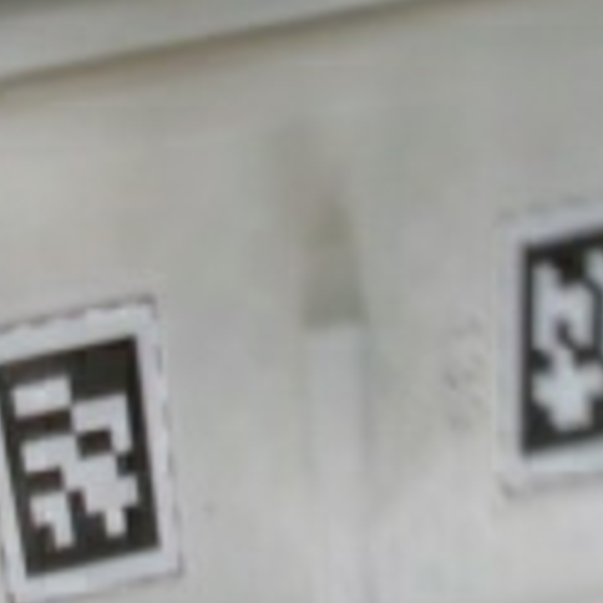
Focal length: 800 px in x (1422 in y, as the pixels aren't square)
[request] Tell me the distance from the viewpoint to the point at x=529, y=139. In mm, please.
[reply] ~109 mm
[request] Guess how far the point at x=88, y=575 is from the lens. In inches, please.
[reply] ~4.8 in
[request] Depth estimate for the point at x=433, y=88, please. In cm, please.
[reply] ~10.7 cm
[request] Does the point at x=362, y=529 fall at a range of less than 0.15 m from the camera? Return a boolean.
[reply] true
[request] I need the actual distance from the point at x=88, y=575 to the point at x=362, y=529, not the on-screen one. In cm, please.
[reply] ~4.6 cm
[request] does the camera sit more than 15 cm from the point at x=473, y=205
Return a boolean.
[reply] false
